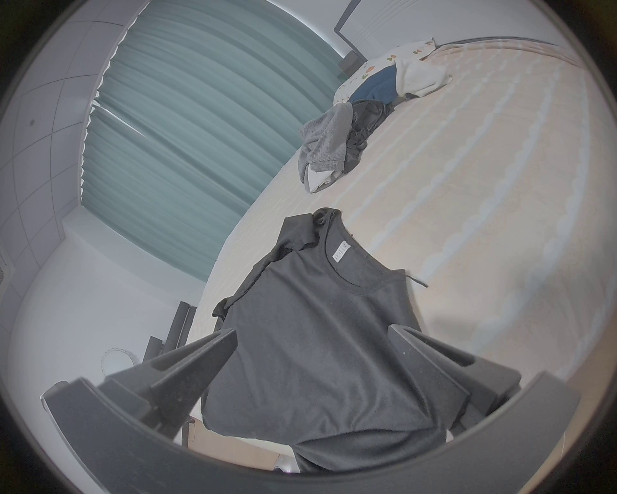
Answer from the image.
### What distance separates the surface at (300,111) from the camera in metres?
1.21 m

### is the camera less than 0.06 m away from the surface at (424,285)
no

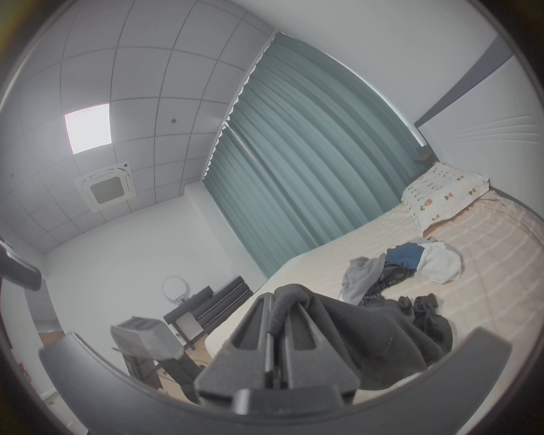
### What distance separates the surface at (303,126) from the camera in metres?
1.56 m

### is the camera less than 0.4 m away from the surface at (374,245)
no

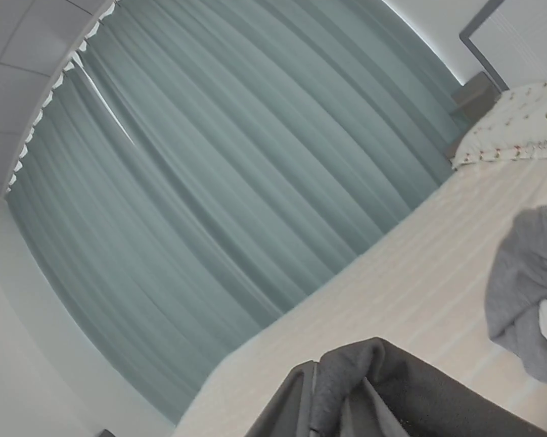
### What distance separates the surface at (98,389) from the camera in metres?
1.75 m

### is the camera less than 0.29 m away from the surface at (425,235)
no

